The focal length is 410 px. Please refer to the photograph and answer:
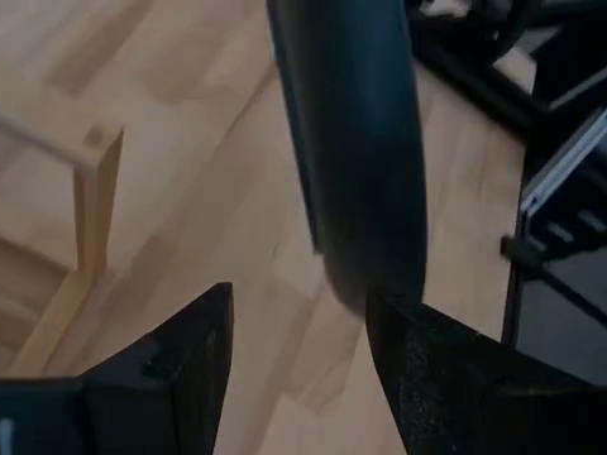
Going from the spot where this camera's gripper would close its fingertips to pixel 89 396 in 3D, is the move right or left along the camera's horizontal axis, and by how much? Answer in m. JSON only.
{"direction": "left", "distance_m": 0.019}

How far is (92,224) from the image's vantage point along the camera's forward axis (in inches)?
6.73

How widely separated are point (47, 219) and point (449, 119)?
0.461 metres

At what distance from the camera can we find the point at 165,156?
1.077ft

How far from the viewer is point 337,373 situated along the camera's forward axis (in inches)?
13.03

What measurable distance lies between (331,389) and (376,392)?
0.042 metres

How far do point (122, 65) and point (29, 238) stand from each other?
17.9 centimetres

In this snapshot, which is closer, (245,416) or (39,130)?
(39,130)

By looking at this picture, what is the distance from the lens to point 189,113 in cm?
35.4

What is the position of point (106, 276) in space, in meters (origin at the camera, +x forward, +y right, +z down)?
(0.274, -0.138, 0.034)

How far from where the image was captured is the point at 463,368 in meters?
0.065

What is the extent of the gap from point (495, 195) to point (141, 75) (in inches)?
16.40

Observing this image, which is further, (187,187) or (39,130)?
(187,187)

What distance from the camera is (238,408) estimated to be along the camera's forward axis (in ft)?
0.937

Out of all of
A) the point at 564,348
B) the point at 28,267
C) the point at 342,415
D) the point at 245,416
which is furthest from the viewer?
the point at 564,348

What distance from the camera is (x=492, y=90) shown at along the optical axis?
566 mm

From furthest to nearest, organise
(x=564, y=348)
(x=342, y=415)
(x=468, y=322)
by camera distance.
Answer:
(x=564, y=348)
(x=468, y=322)
(x=342, y=415)

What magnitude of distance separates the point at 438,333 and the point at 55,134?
0.129 m

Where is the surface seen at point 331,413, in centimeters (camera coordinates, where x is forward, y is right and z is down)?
(31.7, 2.2, 14.4)

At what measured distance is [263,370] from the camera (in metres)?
0.304

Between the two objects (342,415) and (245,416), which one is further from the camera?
(342,415)

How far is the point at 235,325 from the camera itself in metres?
0.306

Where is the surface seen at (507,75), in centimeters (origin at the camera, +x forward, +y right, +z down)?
(59.8, 28.4, -21.3)

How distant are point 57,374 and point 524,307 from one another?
0.451m

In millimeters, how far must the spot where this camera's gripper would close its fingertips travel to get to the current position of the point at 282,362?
221

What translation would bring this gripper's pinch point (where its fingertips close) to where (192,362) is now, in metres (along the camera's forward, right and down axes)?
(-0.044, -0.018, 0.002)

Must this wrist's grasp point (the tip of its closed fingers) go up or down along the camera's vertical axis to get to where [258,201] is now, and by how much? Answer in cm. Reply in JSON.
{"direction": "up", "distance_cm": 4.3}
